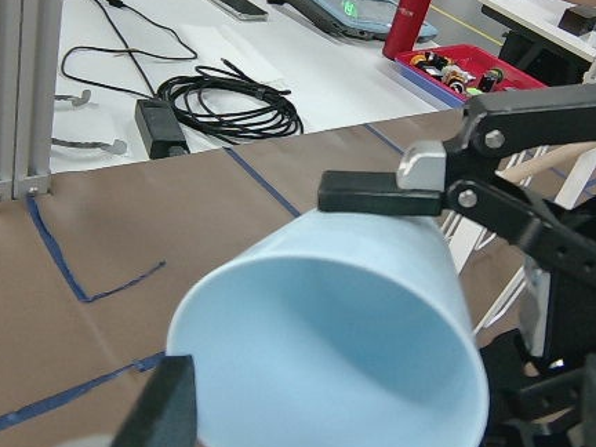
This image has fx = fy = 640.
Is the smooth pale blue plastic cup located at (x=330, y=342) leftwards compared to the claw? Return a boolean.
True
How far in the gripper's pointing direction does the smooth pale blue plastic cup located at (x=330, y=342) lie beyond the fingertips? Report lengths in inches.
1.9 inches.
